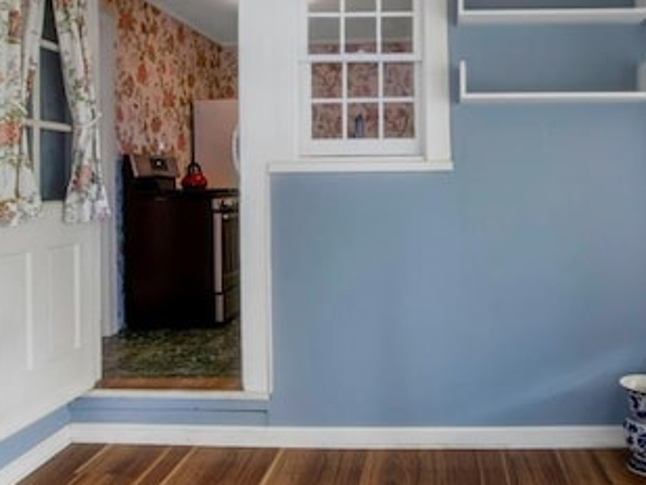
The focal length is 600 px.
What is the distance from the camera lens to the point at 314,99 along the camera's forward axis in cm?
284

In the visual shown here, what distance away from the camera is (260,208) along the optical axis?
2825 millimetres

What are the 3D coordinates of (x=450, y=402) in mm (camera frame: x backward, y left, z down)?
(-2760, -599, 722)

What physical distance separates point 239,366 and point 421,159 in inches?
62.8

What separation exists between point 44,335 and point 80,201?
58 centimetres

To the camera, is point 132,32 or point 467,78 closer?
point 467,78

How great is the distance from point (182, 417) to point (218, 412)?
0.17m

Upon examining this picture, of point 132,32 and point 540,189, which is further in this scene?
point 132,32

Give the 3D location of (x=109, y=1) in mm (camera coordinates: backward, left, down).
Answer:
(-4159, 1400, -1640)

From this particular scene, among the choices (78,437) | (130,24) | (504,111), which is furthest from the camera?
(130,24)

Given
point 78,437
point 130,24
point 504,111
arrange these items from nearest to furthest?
point 504,111 < point 78,437 < point 130,24

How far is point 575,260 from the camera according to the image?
2588 millimetres

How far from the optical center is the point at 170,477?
274 centimetres

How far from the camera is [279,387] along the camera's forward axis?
2904 mm

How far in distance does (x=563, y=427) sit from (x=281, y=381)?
1305mm

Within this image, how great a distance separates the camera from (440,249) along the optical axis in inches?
106

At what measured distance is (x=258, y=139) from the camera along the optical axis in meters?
2.82

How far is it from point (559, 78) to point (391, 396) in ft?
5.39

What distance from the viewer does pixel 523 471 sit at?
2.51 metres

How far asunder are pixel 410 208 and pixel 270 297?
0.76 meters

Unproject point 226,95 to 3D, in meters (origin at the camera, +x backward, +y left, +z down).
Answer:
(-6.06, 0.92, -1.49)

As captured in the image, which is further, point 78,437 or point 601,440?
point 78,437

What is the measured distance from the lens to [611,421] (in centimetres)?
262
